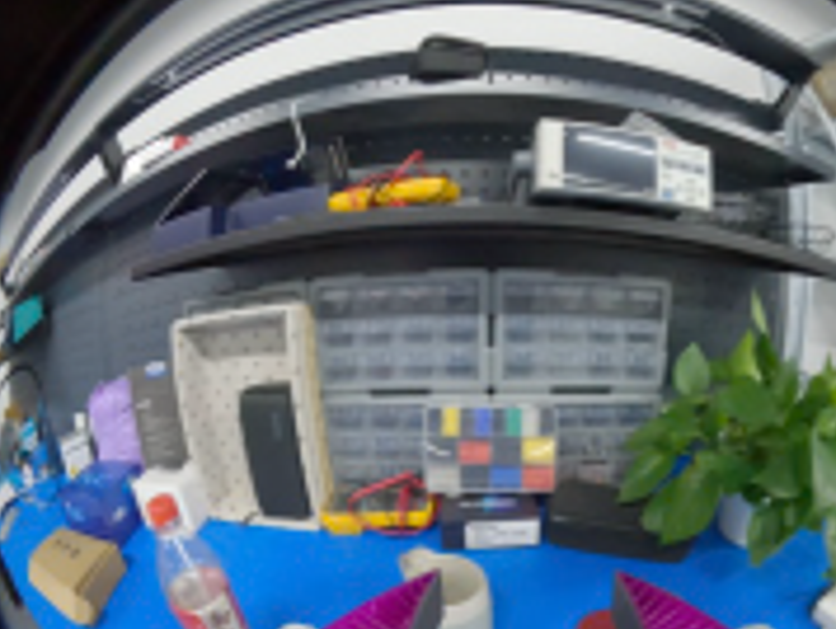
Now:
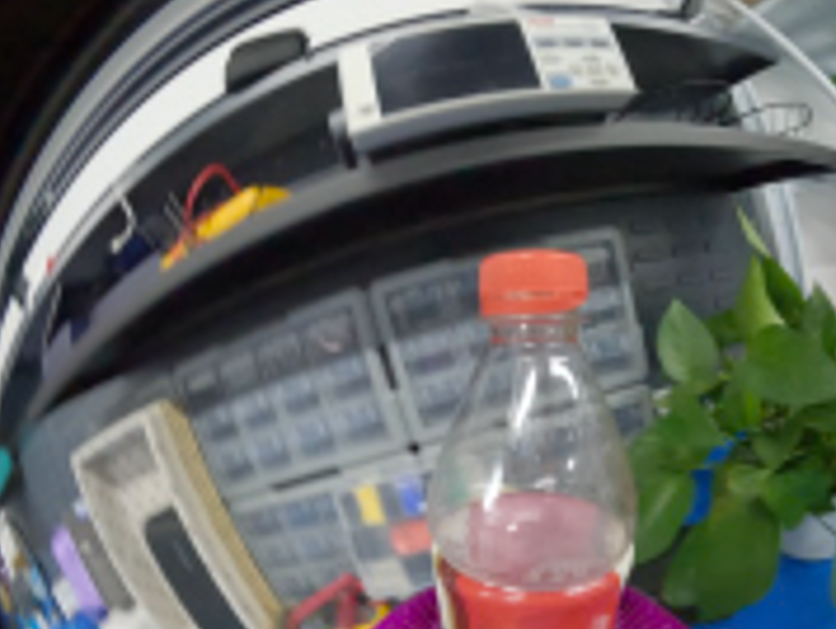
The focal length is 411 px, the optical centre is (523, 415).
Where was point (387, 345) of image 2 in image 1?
[496, 315]
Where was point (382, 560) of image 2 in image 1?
[446, 464]
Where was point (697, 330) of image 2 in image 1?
[701, 366]
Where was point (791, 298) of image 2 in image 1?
[771, 362]
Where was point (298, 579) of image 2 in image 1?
[357, 470]
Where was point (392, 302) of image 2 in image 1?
[508, 287]
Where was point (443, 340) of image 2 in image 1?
[535, 323]
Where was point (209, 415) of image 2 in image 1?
[332, 323]
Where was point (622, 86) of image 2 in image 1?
[702, 205]
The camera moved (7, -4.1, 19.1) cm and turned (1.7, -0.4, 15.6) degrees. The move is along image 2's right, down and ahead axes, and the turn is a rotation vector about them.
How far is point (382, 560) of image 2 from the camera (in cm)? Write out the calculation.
Same point in image 1: (446, 464)
Lens distortion: too large to triangulate
Estimated depth ≈ 41.2 cm
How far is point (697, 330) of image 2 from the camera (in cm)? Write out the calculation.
Same point in image 1: (701, 366)
Lens distortion: too large to triangulate
Estimated depth ≈ 31.6 cm
